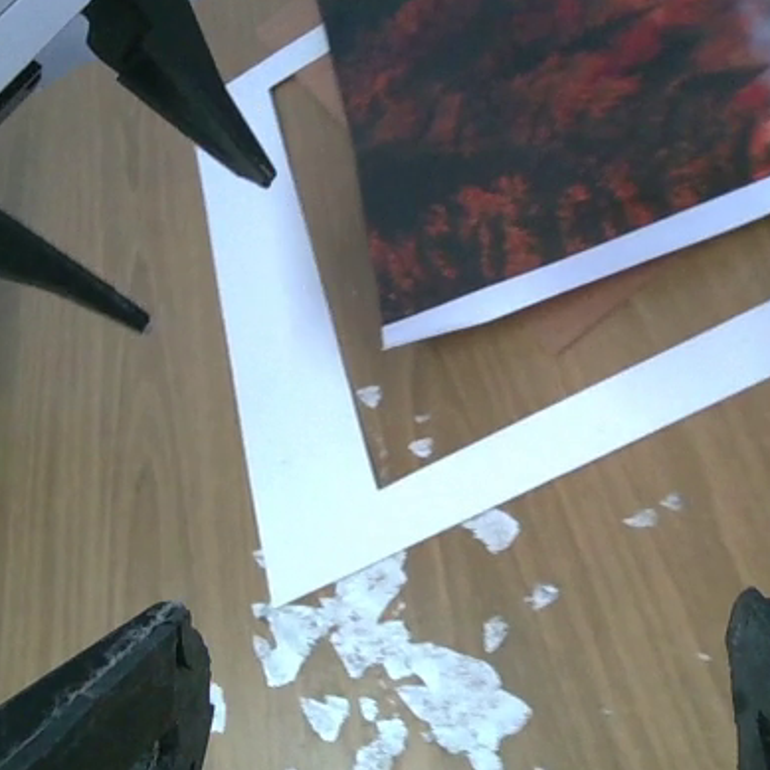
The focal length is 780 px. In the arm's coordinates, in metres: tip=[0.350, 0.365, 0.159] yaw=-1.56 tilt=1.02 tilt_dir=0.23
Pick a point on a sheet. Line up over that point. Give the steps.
Sheet: at (588, 90)
Spot straight below the gripper: (650, 745)
Error right in the image ≈ 0.008 m, after correcting for the viewing angle (in raw pixels, the point is left of the landing spot)
Error up in the image ≈ 0.251 m
Image right, in the arm's axes = (cos(yaw), sin(yaw)) = (cos(-1.56), sin(-1.56)) = (0.011, -1.000)
Image up, in the arm's axes = (-sin(yaw), cos(yaw)) = (1.000, 0.011)
Move = error right × image right + error up × image up = 0.008 × (0.011, -1.000) + 0.251 × (1.000, 0.011) = (0.251, -0.005) m
New position = tip + move = (0.350, 0.365) + (0.251, -0.005) = (0.601, 0.360) m
Length of the move = √(0.251² + (-0.005)²) = 0.251 m
Lined up already (within 0.02 m)? 0.251 ≥ 0.02, so no
